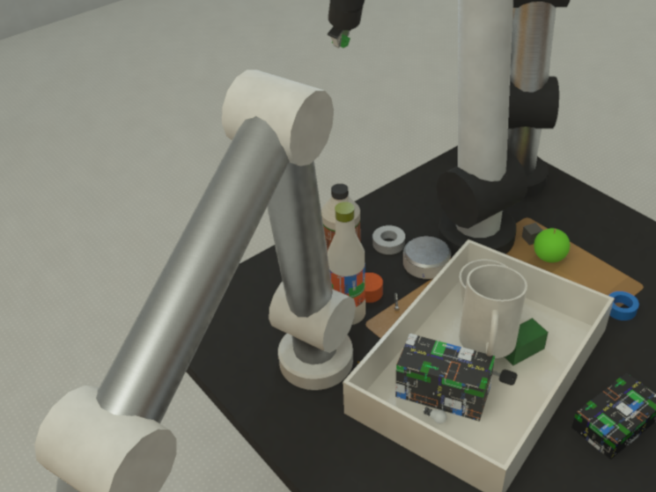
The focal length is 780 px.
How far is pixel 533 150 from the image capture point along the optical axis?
5.011 feet

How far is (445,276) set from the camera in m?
1.320

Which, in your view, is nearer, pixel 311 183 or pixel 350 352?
pixel 311 183

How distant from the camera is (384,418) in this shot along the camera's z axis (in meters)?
1.128

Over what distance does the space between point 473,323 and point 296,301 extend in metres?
0.267

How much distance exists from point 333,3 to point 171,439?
3.264 feet

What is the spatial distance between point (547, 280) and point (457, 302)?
15.5 centimetres

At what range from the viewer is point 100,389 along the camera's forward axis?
0.757m

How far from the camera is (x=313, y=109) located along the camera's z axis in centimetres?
89.3

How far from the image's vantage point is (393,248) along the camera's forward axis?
1.448 metres

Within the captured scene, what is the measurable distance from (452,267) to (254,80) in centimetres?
56.8

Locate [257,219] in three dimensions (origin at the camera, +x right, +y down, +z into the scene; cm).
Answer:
(-7.8, -2.9, 86.0)

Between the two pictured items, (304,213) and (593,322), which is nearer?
(304,213)

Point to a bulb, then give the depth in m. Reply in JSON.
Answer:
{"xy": [436, 414], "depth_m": 1.154}

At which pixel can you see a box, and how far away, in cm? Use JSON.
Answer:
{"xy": [444, 377], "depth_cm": 113.1}

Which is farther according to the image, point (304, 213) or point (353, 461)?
point (353, 461)

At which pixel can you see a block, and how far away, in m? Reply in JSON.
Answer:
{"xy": [527, 341], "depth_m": 1.225}

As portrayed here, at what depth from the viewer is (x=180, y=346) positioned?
77.7 cm

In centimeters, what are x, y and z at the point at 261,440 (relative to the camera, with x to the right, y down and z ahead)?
(-9.8, 28.9, 115.9)

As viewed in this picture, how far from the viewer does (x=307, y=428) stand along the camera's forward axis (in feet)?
3.845
